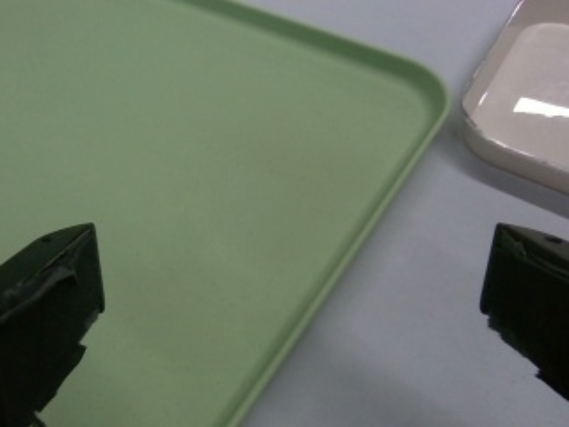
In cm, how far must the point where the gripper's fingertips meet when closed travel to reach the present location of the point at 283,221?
6.7

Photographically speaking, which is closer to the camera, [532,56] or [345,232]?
[345,232]

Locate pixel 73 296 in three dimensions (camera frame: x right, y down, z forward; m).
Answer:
(-0.041, 0.016, 0.072)

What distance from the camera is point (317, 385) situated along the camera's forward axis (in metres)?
0.142

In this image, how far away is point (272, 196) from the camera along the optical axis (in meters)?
0.188

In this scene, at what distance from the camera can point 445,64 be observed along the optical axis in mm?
244

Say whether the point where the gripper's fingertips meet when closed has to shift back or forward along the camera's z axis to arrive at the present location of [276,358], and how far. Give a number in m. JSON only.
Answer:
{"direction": "forward", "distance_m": 0.025}

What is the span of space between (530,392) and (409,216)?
0.080 meters

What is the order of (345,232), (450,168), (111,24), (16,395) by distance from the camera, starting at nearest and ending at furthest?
(16,395) < (345,232) < (450,168) < (111,24)

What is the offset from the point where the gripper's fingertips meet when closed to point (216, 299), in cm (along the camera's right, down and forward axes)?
(-2.9, 2.9, 4.6)

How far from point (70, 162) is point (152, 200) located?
5.7 cm

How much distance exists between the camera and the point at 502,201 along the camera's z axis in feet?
0.613

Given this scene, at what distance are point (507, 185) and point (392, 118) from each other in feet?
0.217

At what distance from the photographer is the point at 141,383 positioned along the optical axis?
140mm

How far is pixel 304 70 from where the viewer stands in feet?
0.785

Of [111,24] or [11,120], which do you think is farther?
[111,24]

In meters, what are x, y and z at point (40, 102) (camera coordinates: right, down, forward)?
(-0.152, -0.069, 0.229)

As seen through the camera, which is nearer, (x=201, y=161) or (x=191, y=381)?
(x=191, y=381)

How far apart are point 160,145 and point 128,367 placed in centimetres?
11.6

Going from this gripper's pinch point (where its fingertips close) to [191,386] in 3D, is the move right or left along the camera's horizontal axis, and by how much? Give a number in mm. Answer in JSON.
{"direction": "left", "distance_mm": 35}

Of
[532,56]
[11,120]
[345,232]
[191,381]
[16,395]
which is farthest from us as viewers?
[532,56]

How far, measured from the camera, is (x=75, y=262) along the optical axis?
7.3 cm

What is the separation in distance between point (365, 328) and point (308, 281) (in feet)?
0.094

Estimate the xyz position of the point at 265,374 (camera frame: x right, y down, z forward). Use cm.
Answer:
(-0.7, 5.6, 13.5)

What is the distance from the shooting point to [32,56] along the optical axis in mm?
256

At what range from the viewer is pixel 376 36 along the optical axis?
26.3 centimetres
